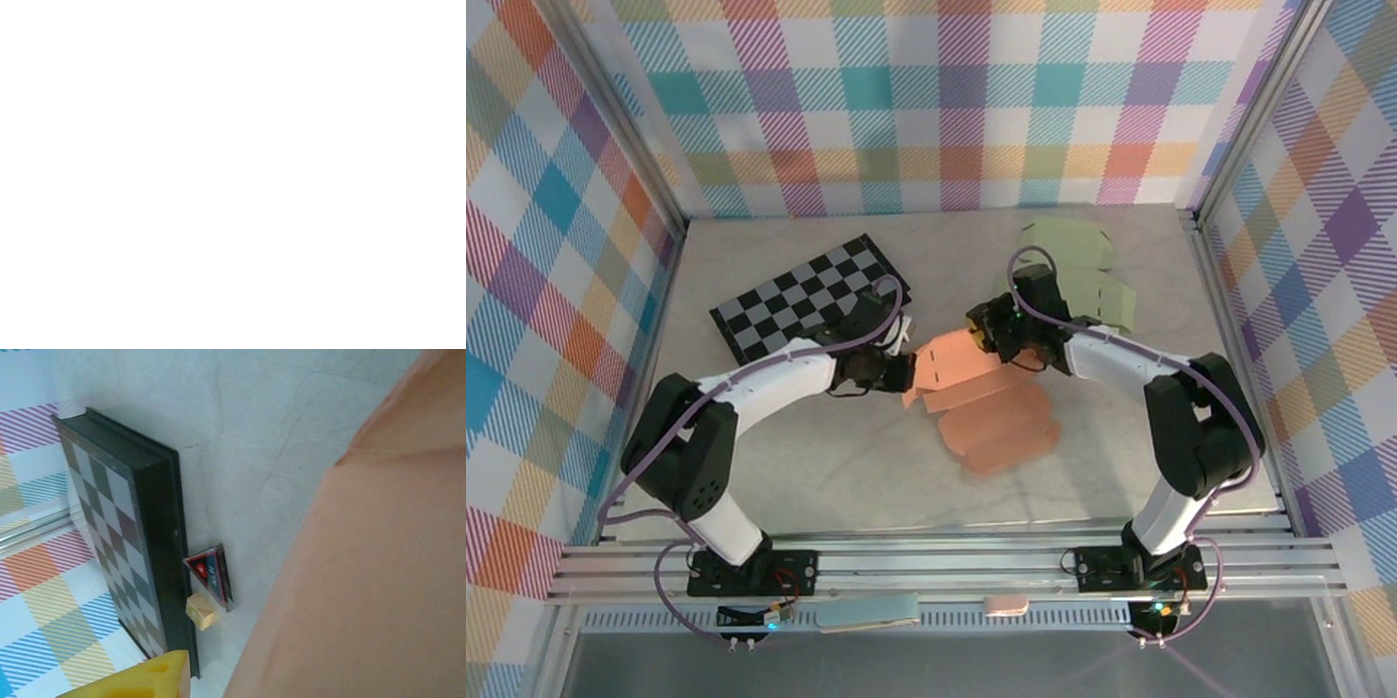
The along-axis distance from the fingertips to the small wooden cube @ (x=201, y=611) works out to 20.2 cm.
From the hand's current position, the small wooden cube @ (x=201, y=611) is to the left.
